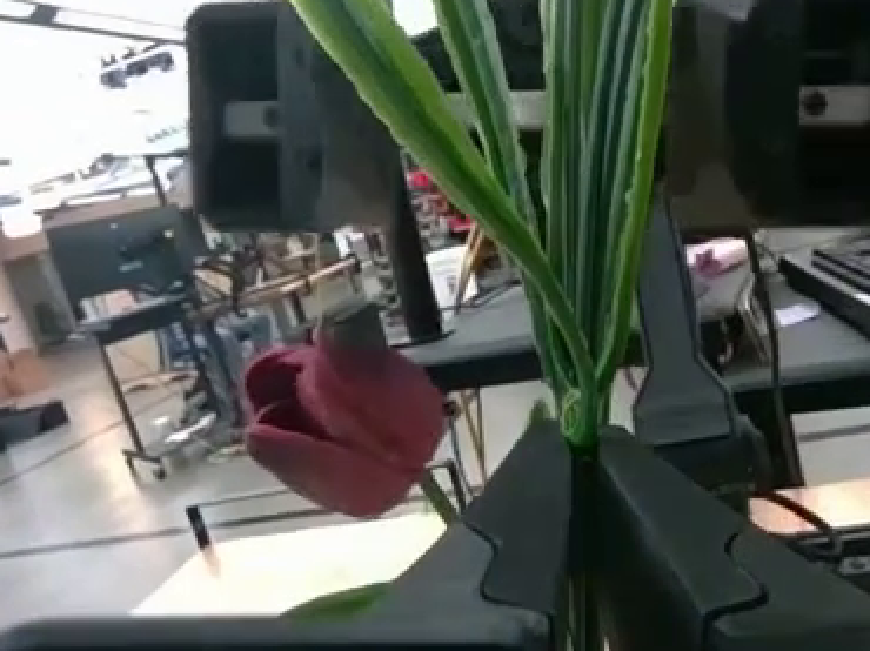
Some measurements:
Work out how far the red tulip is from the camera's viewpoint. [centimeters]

The depth is 16.1 cm.

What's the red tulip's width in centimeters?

Somewhere near 4.4 cm.

